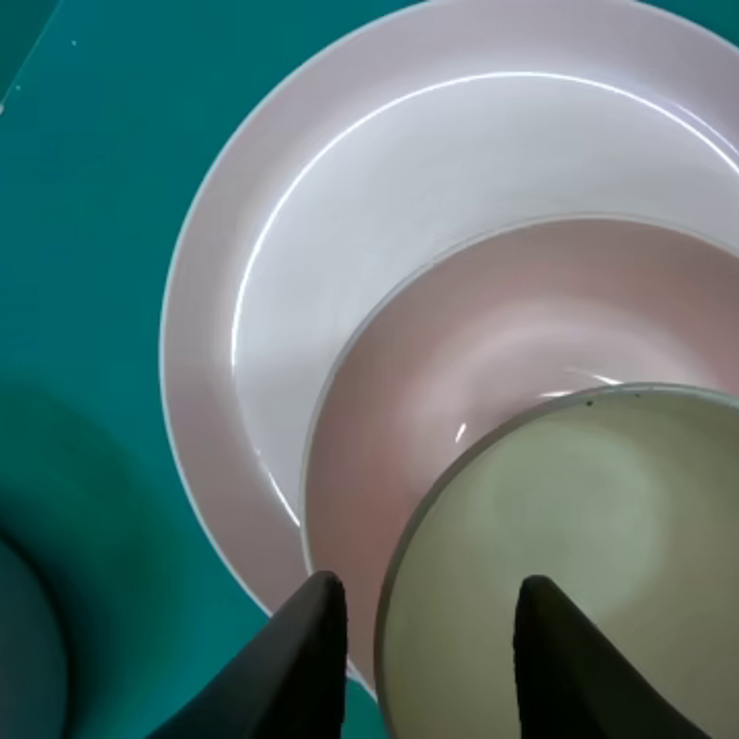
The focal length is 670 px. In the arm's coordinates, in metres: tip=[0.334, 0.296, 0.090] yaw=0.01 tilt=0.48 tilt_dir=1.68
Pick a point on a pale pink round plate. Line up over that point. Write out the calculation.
Pale pink round plate: pixel (594, 300)
Spot straight below the gripper: (446, 506)
Gap right in the image ~ 0.039 m
Gap up in the image ~ 0.056 m
Image right, in the arm's axes = (cos(yaw), sin(yaw)) = (cos(0.01), sin(0.01)) = (1.000, 0.010)
Image up, in the arm's axes = (-sin(yaw), cos(yaw)) = (-0.010, 1.000)
Move = gap right * image right + gap up * image up = 0.039 * (1.000, 0.010) + 0.056 * (-0.010, 1.000) = (0.038, 0.056) m
Goal = tip + move = (0.334, 0.296) + (0.038, 0.056) = (0.372, 0.352) m
Distance to move = sqrt(0.038**2 + 0.056**2) = 0.068 m
Lined up before the move (within 0.02 m)? 0.068 >= 0.02, so no
